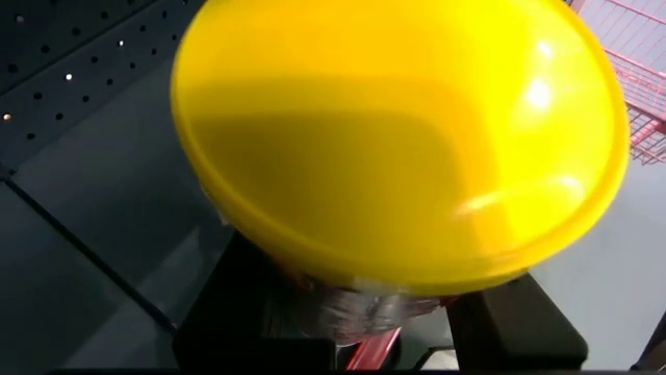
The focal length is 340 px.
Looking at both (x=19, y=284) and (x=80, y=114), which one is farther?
(x=80, y=114)

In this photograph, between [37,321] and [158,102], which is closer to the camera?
[37,321]

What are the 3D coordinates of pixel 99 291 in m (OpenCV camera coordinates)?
(-0.164, 0.067, 0.239)

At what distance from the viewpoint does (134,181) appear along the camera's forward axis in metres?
0.276

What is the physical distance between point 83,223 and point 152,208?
0.165 feet

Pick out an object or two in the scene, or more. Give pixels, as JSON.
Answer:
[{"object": "lid", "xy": [401, 135]}]

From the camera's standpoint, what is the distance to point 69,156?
0.284 meters

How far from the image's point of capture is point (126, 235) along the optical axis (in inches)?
10.10

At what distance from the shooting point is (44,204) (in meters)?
0.264

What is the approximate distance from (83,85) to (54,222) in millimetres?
115

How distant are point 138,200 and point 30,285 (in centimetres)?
8.8

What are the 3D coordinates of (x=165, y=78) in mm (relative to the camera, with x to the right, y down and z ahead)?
(-158, -109, 320)

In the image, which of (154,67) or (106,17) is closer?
(106,17)

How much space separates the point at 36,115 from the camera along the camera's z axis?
267 millimetres

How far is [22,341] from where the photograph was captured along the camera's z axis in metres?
0.223

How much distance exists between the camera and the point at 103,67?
0.949 feet

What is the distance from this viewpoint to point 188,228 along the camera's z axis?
26.1 cm

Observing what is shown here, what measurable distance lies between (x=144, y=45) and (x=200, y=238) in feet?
0.620
